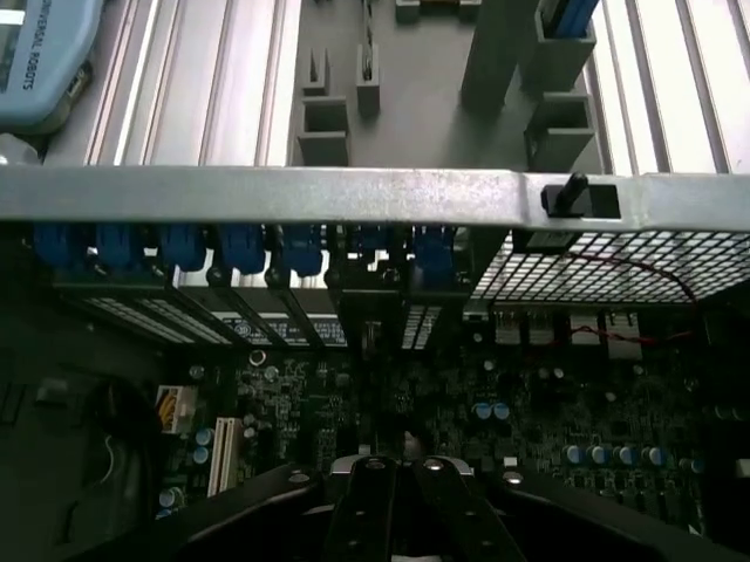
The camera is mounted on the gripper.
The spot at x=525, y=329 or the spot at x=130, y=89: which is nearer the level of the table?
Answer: spot at x=130, y=89
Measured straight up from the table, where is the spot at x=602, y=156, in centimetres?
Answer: 0.0
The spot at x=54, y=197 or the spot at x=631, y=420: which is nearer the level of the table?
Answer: spot at x=631, y=420
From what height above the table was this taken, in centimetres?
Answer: 27.0
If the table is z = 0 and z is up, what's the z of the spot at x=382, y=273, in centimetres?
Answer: 12.4
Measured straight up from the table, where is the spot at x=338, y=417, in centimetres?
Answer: 1.5
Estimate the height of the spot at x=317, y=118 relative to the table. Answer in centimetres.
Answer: 3.4
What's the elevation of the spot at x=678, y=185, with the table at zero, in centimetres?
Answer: 16.7
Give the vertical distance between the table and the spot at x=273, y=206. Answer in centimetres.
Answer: 16.7
